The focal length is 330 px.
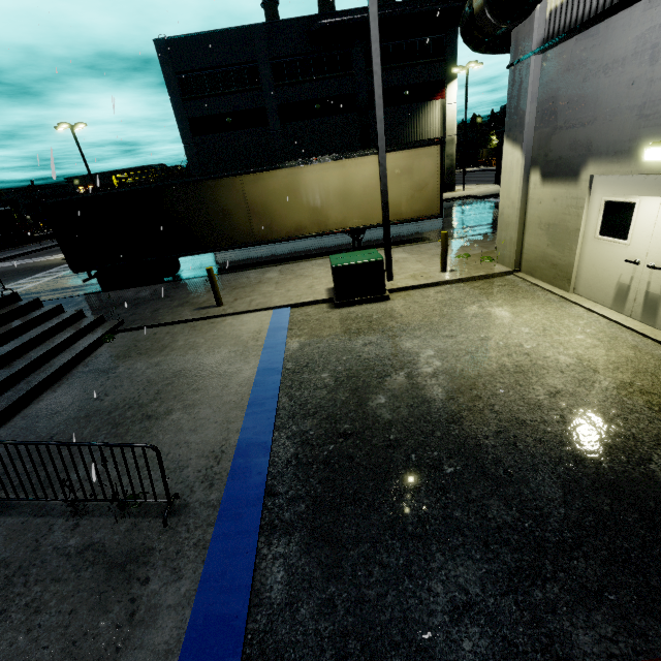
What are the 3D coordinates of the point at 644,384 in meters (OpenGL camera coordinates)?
(4.43, -0.76, -4.66)

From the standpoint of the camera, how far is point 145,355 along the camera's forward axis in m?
7.78

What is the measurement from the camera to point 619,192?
240 inches

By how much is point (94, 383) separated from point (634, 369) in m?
9.69

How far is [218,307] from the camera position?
9.98 metres

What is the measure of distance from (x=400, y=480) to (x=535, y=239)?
7692 millimetres

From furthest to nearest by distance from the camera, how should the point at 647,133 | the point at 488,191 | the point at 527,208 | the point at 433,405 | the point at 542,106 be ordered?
the point at 488,191 → the point at 527,208 → the point at 542,106 → the point at 647,133 → the point at 433,405

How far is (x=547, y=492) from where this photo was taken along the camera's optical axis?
3426 millimetres

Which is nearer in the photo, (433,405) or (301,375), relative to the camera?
(433,405)

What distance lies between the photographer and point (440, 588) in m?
2.79

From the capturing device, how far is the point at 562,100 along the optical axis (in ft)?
22.9

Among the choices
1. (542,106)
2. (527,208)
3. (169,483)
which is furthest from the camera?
(527,208)

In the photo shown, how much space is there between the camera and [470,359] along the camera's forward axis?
5.82 metres

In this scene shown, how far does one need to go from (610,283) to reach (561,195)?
2289mm

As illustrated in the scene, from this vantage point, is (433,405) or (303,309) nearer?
(433,405)

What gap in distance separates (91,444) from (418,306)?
7030mm

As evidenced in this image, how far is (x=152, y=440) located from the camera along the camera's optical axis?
16.3 ft

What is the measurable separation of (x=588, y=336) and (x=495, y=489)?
13.5 ft

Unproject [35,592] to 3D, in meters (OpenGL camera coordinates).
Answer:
(-2.65, -2.35, -2.97)

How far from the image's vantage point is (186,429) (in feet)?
16.7

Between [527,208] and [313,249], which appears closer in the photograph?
[527,208]

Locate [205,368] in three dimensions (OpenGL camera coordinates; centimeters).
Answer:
(-259, -78, -681)

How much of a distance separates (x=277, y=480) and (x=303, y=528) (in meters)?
0.73
